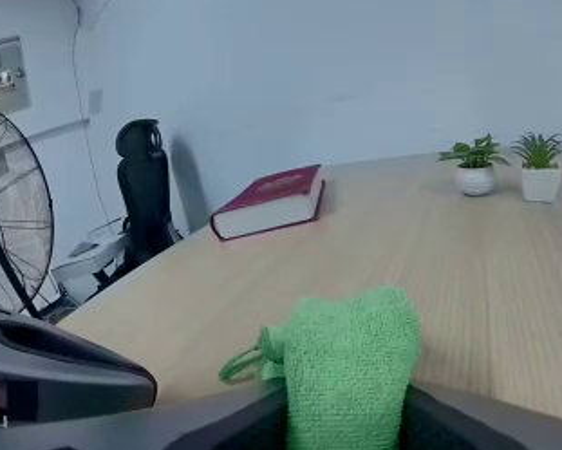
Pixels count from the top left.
Determine whether pixel (x=470, y=123) or pixel (x=483, y=297) is closer to the camera.
pixel (x=483, y=297)

Determine whether pixel (x=530, y=199) or pixel (x=239, y=62) is closer to the camera.
pixel (x=530, y=199)

Determine whether pixel (x=326, y=51) or pixel (x=127, y=290) is closer to the camera.
pixel (x=127, y=290)

In three-dimensional space, how far apart are pixel (x=528, y=13) and pixel (x=483, y=297), in millimetres?
844

Pixel (x=528, y=13) — depth, in millimetres?
437

What distance is there between pixel (x=239, y=62) and pixel (x=326, y=51), in millimetres?
415

What's the 3D distance pixel (x=530, y=199) to pixel (x=127, y=290), in millimetres?
604

